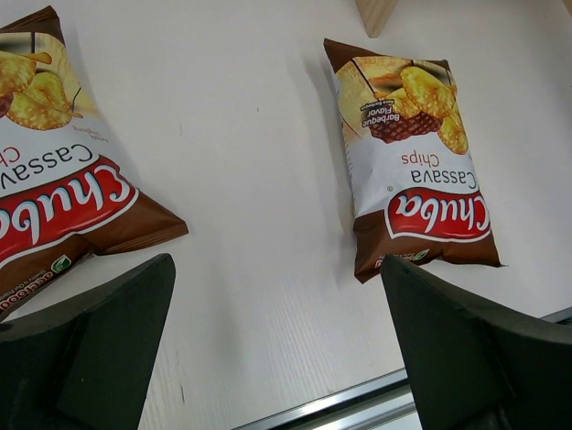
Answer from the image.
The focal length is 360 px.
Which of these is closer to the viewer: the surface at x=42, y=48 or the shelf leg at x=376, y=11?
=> The surface at x=42, y=48.
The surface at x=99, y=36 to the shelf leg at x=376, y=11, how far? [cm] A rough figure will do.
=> 36 cm.
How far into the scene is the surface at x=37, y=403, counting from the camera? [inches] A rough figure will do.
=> 3 in.
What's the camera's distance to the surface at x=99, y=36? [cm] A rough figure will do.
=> 43 cm.
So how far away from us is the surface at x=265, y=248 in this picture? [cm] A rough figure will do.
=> 38 cm.
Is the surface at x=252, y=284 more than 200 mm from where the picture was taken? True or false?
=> True.
